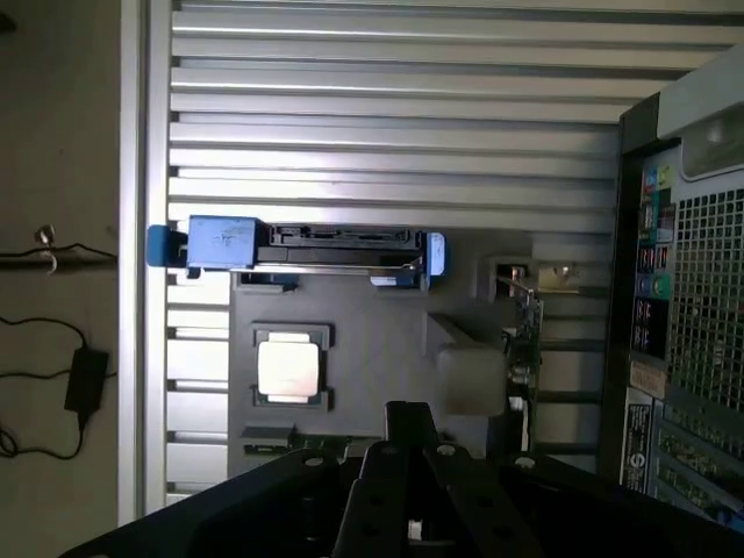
### Say the depth of the square silver processor located at [287, 357].
A. 204 mm
B. 319 mm
B. 319 mm

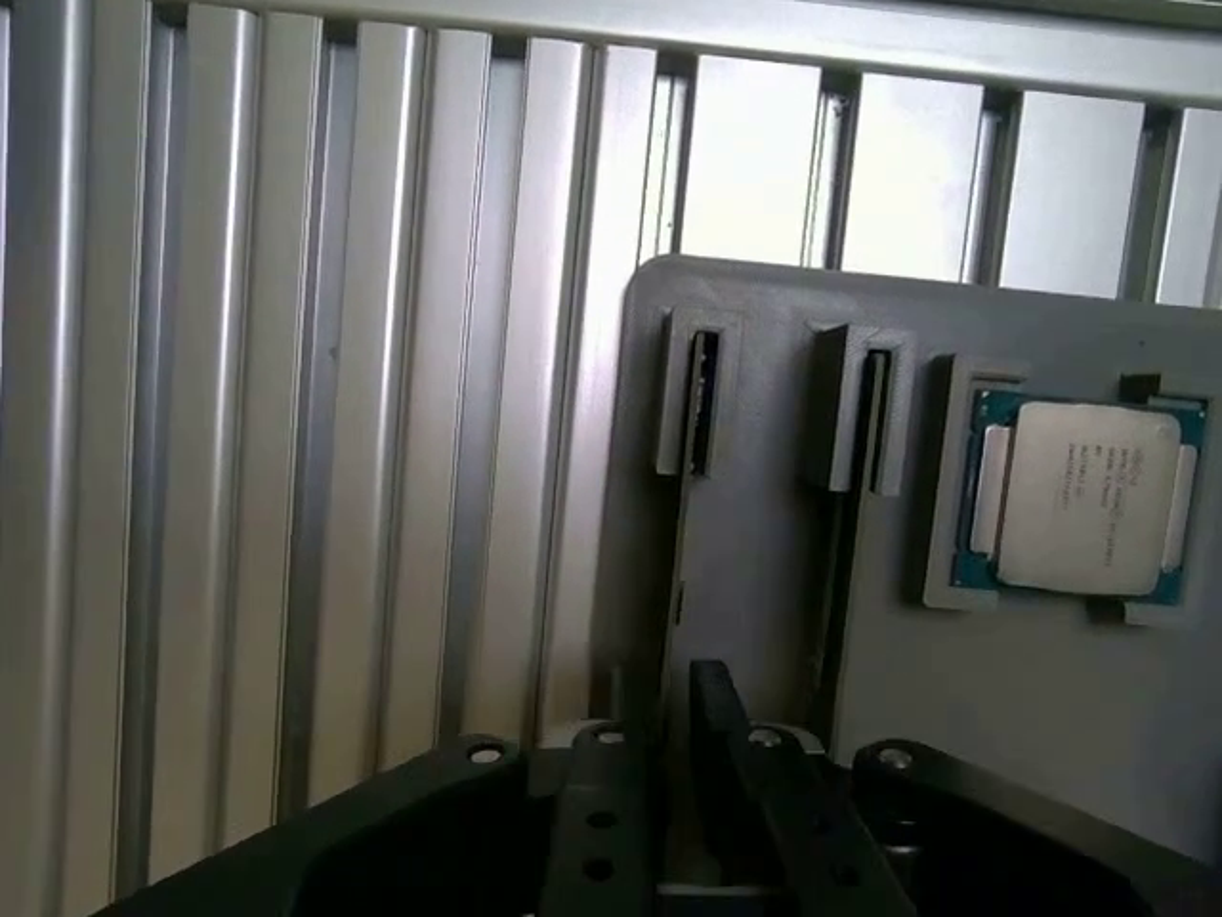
### Say the depth of the silver processor chip.
A. 45 mm
B. 24 mm
C. 165 mm
D. 86 mm
C. 165 mm

